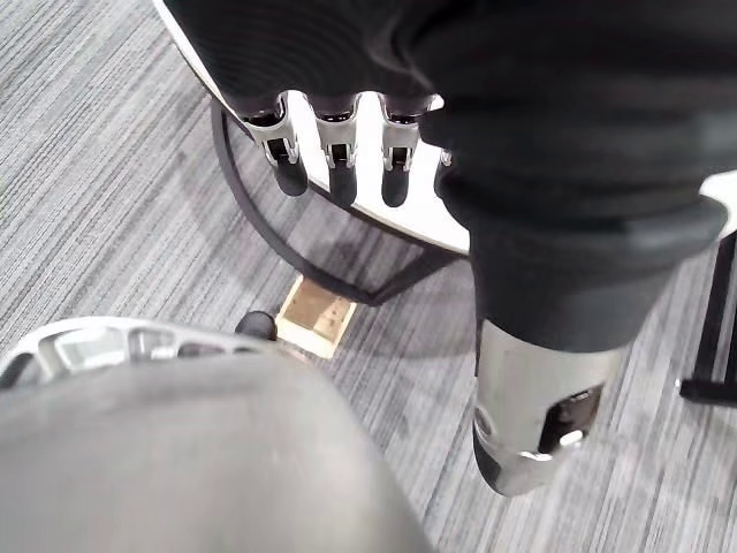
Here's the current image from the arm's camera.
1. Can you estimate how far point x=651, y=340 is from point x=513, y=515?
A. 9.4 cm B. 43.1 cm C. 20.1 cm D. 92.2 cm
B
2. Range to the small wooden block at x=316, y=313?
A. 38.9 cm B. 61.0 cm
B
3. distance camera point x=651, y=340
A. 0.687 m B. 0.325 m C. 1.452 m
A
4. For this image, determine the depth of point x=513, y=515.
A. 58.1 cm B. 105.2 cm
A
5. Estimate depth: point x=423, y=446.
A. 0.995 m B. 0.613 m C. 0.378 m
B
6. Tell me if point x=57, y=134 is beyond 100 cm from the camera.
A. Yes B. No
B
